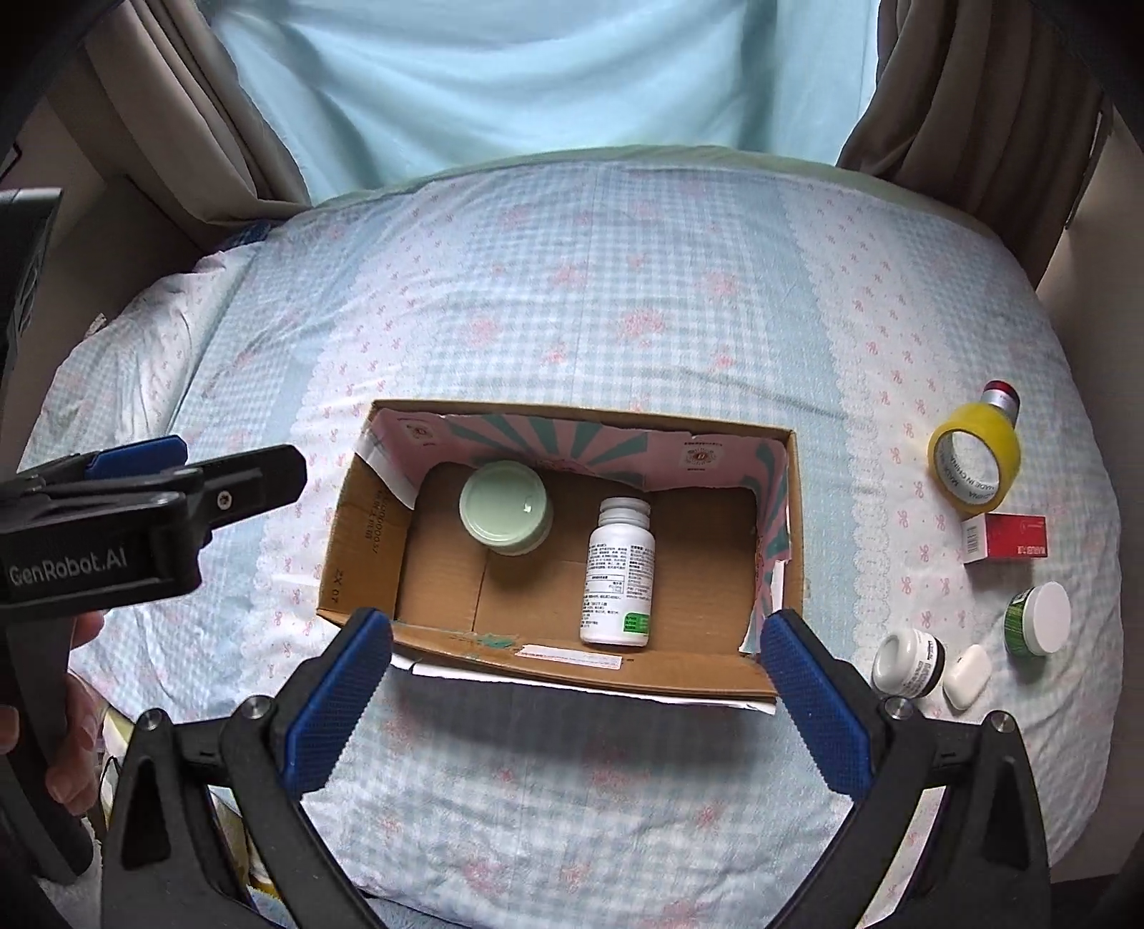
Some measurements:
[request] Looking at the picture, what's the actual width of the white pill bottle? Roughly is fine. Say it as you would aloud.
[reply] forty-seven millimetres
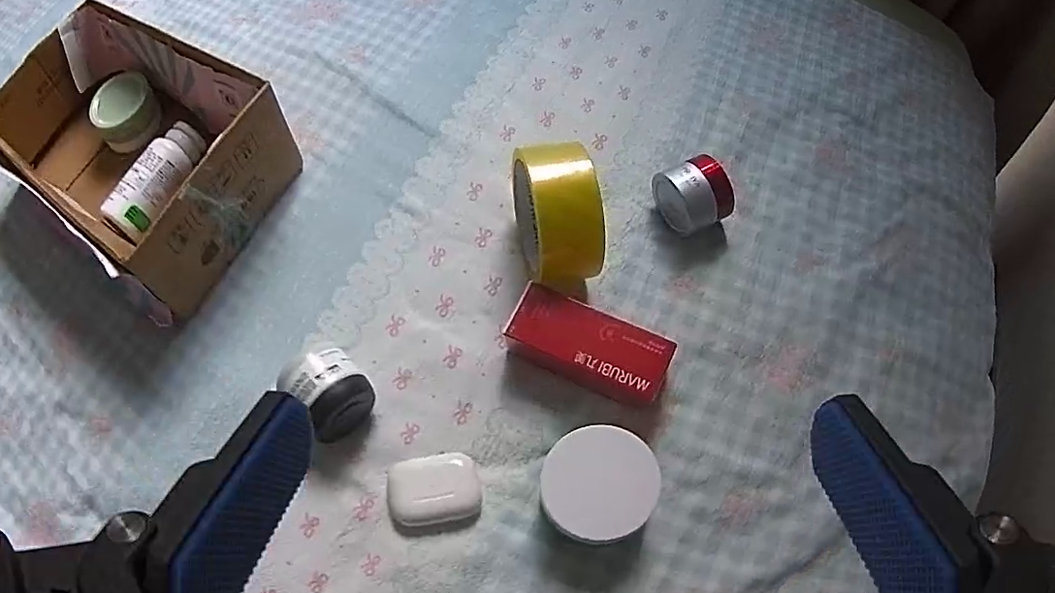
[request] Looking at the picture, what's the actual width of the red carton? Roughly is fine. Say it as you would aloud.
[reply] forty-seven millimetres
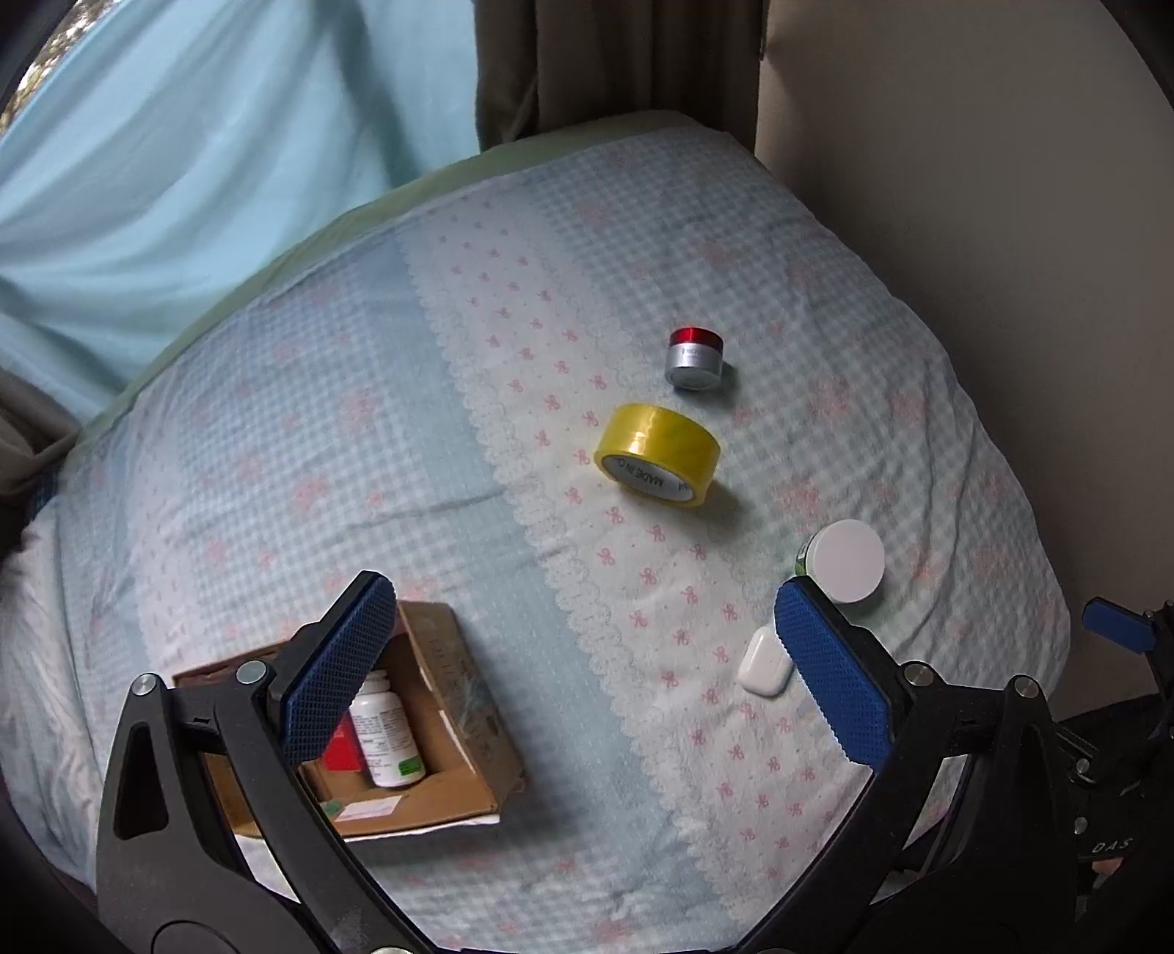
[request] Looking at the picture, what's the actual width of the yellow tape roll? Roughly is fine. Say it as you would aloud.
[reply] eighty-seven millimetres
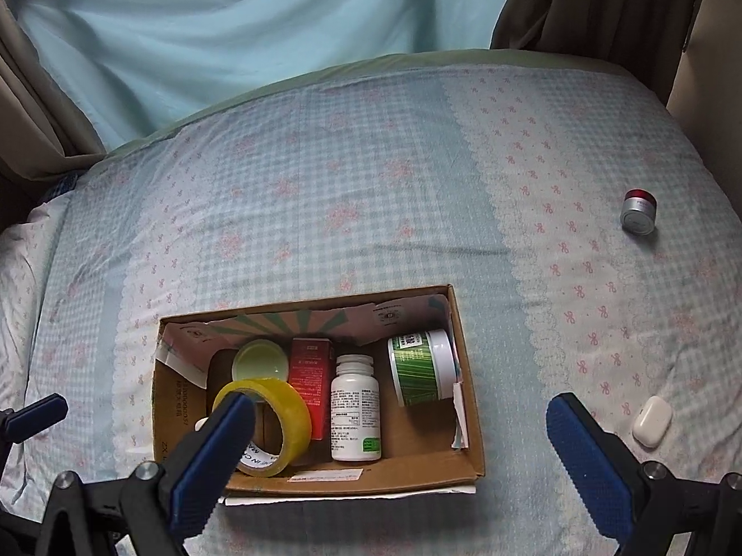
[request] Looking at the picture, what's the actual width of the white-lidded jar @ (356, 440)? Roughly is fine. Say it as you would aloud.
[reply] forty-eight millimetres
